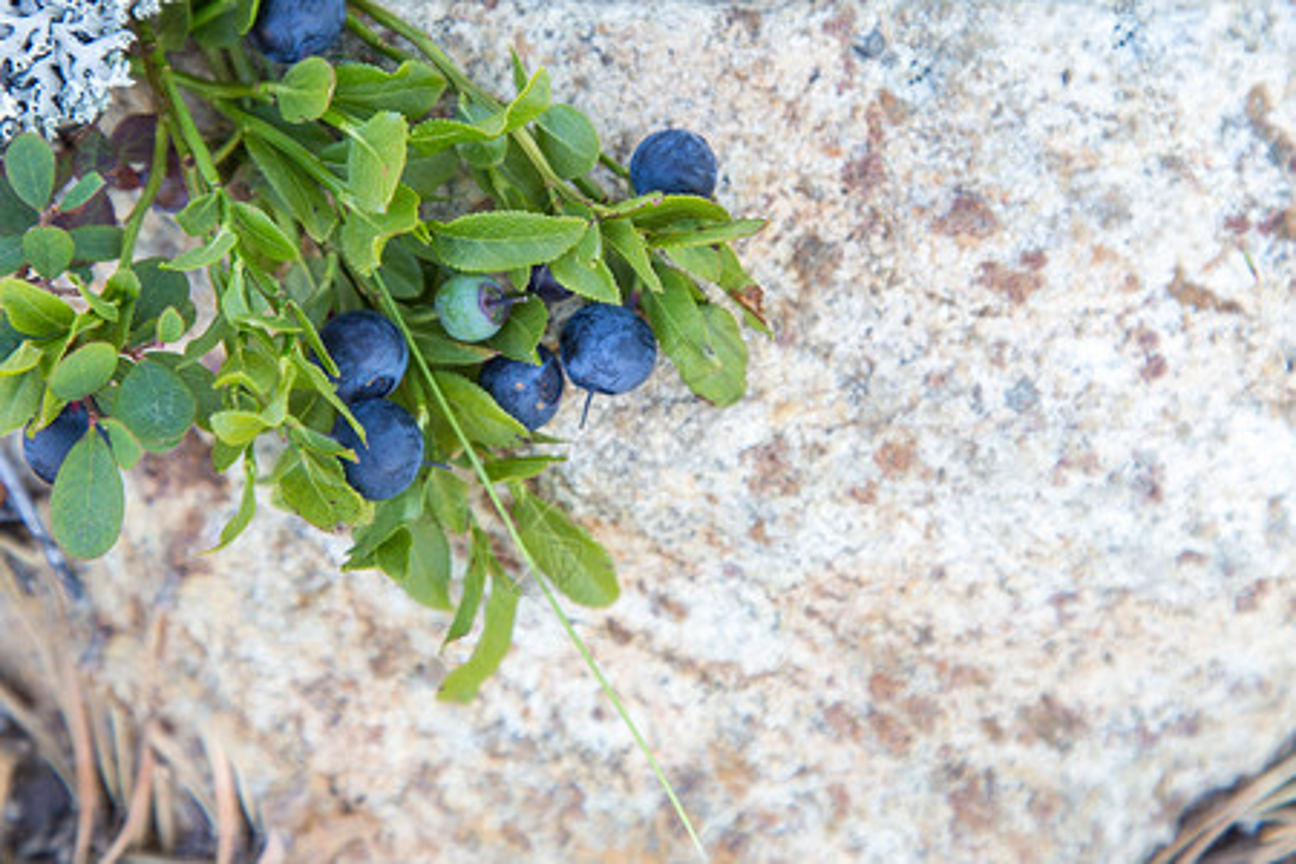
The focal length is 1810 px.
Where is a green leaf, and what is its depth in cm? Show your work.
Pixel: (502, 240)
Edge pixels: (433, 246), (583, 234)
Size in the image = sqrt((583 - 433)^2 + (246 - 234)^2) = 150 px
Physical size: about 1.2 cm
Depth = focal length * physical size / size in the image = 1810 * 1.2 / 150 = 14.5 cm
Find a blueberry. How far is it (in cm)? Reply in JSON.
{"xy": [381, 450], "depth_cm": 14.6}
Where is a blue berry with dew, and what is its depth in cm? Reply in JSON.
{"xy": [606, 349], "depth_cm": 15.3}
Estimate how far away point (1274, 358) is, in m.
0.180
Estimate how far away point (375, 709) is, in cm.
19.5
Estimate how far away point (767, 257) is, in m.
0.172
